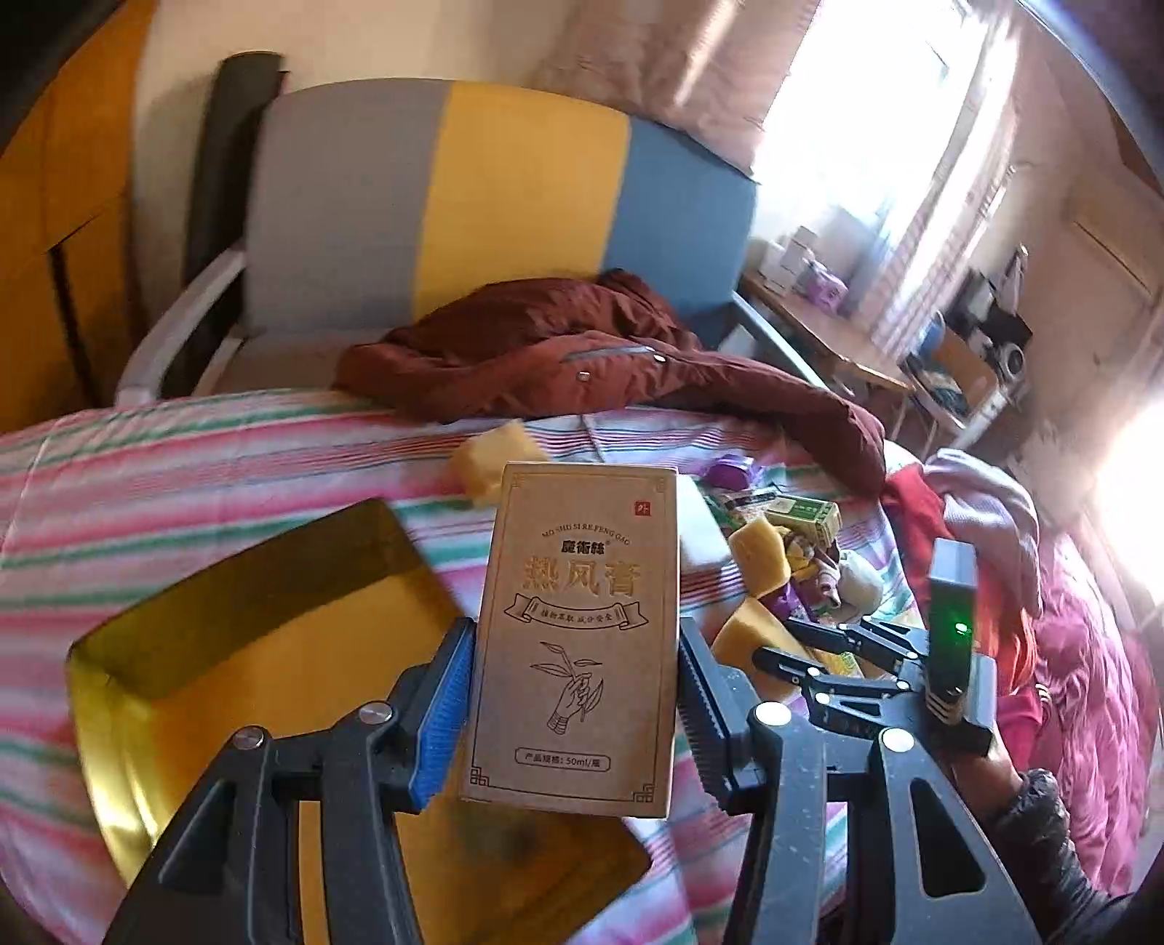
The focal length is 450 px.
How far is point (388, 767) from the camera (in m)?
0.064
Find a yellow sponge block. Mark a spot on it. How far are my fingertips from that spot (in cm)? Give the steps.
Where the fingertips would meet: at (571, 624), depth ≈ 13.1 cm
Yellow sponge block: at (479, 461), depth ≈ 34.3 cm
Forward = object depth − fingertip depth = 34.3 − 13.1 = 21.2 cm
Right of the fingertips ≈ -7.2 cm
Down from the fingertips ≈ -7.1 cm
Straight-line distance = √(forward² + right² + down²) = √(21.2² + (-7.2)² + (-7.1)²) = 23.5 cm
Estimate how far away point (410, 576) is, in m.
0.290
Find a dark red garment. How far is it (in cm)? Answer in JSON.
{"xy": [527, 349], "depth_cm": 36.9}
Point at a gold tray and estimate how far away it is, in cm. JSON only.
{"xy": [300, 628], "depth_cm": 24.8}
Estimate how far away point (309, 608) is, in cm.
25.8
